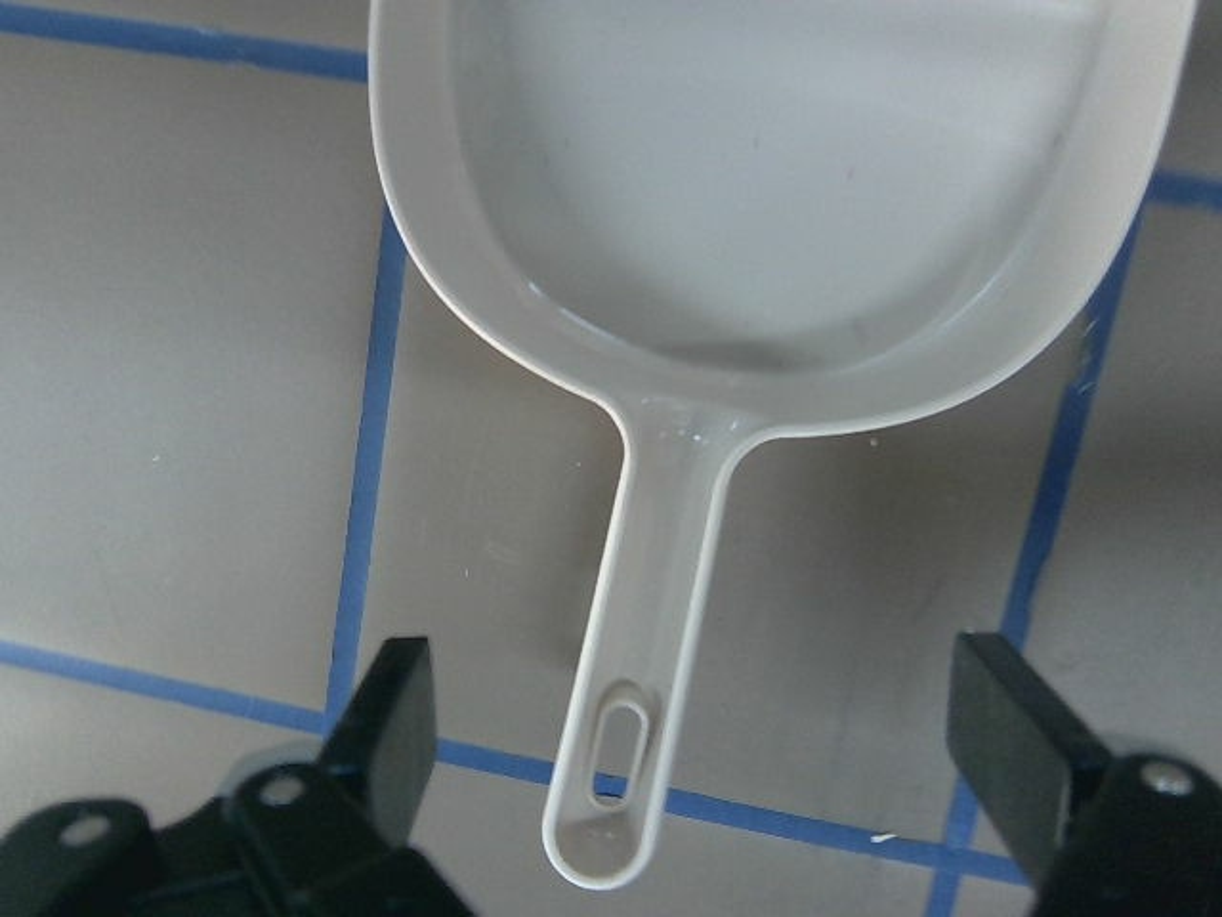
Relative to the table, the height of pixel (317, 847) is twenty-three centimetres.
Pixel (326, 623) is zero centimetres above the table.
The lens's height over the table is thirty-one centimetres.
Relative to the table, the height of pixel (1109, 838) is twenty-two centimetres.
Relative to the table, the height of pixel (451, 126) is two centimetres.
